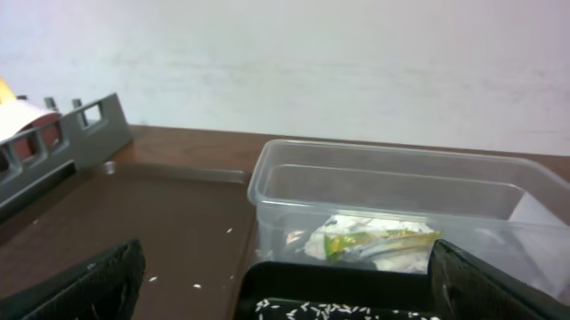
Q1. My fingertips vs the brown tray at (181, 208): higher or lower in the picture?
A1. lower

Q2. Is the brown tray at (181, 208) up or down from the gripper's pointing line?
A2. down

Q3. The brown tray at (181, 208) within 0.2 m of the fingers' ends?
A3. no

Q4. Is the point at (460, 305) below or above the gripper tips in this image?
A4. below

